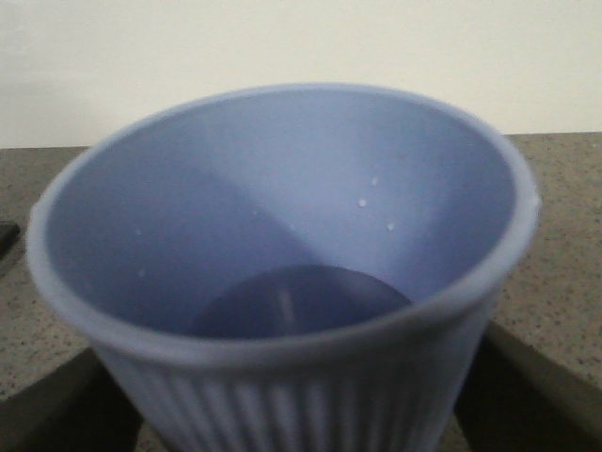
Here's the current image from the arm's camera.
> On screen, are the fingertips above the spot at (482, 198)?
no
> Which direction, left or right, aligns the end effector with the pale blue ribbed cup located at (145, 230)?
left
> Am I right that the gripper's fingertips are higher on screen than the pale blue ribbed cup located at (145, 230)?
no
